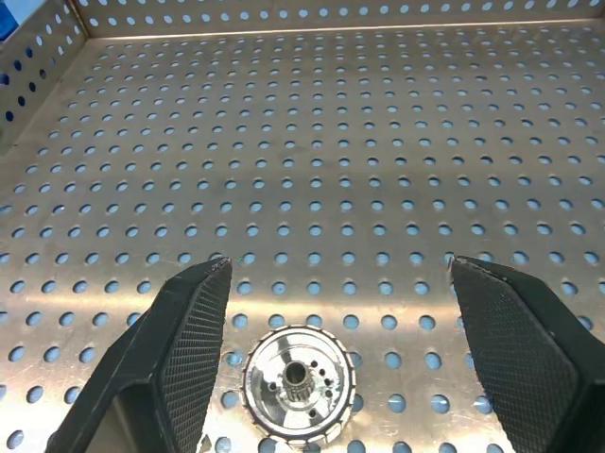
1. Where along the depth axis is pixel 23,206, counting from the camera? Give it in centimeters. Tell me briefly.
Pixel 23,206 appears at a camera distance of 22.5 centimeters.
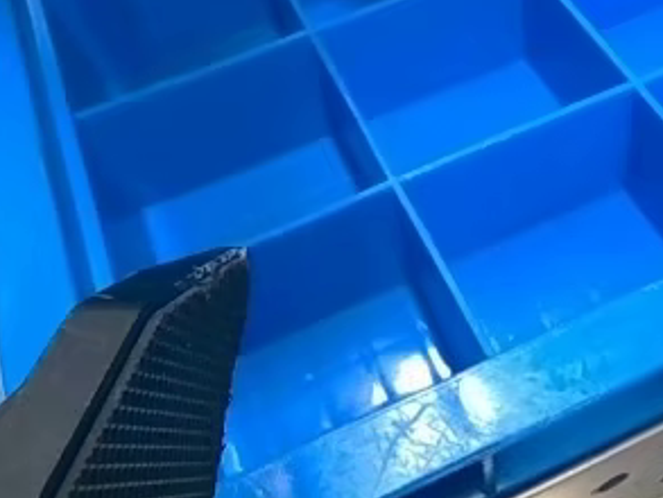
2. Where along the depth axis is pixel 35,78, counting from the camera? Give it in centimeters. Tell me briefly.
Pixel 35,78 appears at a camera distance of 18.3 centimeters.
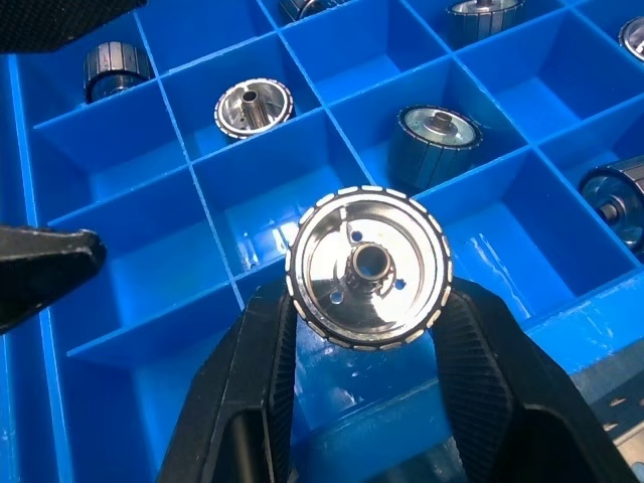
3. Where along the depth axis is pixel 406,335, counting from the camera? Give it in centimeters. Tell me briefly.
Pixel 406,335 appears at a camera distance of 8.3 centimeters.
